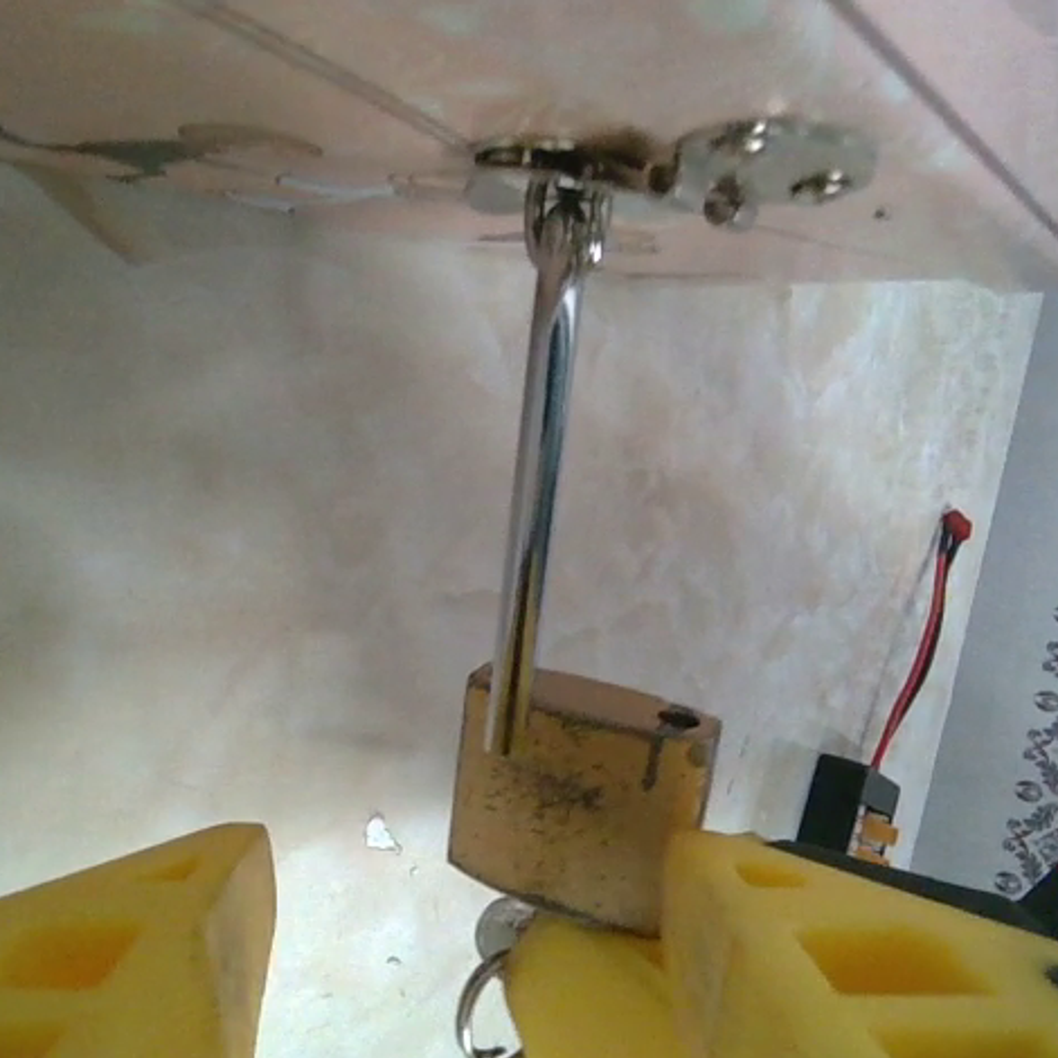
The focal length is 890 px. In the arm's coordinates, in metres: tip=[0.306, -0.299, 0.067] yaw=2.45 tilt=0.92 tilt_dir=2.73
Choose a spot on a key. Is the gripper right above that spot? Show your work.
Key: pixel (503, 930)
Spot straight below the gripper: (179, 735)
Gap right in the image ~ 0.017 m
Gap up in the image ~ -0.021 m
Image right, in the arm's axes = (cos(yaw), sin(yaw)) = (cos(2.45), sin(2.45)) = (-0.770, 0.638)
Image up, in the arm's axes = (-sin(yaw), cos(yaw)) = (-0.638, -0.770)
Move = gap right * image right + gap up * image up = 0.017 * (-0.770, 0.638) + (-0.021) * (-0.638, -0.770) = (0.000, 0.027) m
New position = tip + move = (0.306, -0.299) + (0.000, 0.027) = (0.306, -0.272) m
Length of the move = sqrt(0.000**2 + 0.027**2) = 0.027 m
Lined up (within 0.02 m)? 0.027 >= 0.02, so no
